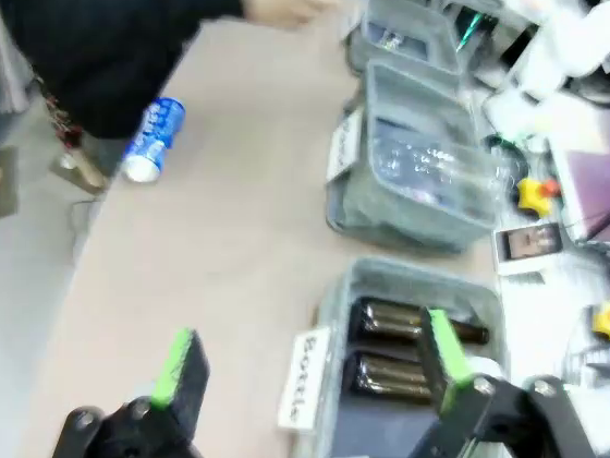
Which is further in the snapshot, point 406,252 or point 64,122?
point 64,122

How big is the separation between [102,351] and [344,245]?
1.124 feet

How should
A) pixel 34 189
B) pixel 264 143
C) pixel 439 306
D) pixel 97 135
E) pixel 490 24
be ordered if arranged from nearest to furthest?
pixel 439 306 < pixel 264 143 < pixel 97 135 < pixel 34 189 < pixel 490 24

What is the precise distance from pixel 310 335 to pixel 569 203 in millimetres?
833

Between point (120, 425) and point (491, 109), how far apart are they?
113.1 cm

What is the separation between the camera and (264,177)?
1.870ft

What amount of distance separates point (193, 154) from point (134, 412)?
1.682 feet

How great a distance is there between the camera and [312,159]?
1.997 feet

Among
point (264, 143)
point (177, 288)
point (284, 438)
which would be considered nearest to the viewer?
point (284, 438)

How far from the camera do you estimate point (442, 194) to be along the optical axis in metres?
0.629

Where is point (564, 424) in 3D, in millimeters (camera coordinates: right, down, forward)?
(61, 46, 70)

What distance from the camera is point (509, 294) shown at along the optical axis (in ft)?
2.422

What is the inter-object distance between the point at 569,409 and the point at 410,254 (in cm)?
50.0

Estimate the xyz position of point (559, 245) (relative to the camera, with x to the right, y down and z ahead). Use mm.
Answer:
(527, 36, 701)

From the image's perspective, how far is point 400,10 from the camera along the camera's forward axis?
2.817 ft

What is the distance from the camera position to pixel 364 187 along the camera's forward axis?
485 mm

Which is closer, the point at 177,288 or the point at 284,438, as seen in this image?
the point at 284,438

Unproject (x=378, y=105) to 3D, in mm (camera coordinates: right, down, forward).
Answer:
(132, -219, 672)

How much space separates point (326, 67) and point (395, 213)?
0.397 metres

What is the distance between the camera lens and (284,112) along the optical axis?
2.120 feet

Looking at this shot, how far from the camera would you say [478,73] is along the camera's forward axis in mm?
2486

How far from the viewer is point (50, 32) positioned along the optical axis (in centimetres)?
42.0

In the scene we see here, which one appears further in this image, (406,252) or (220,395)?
(406,252)
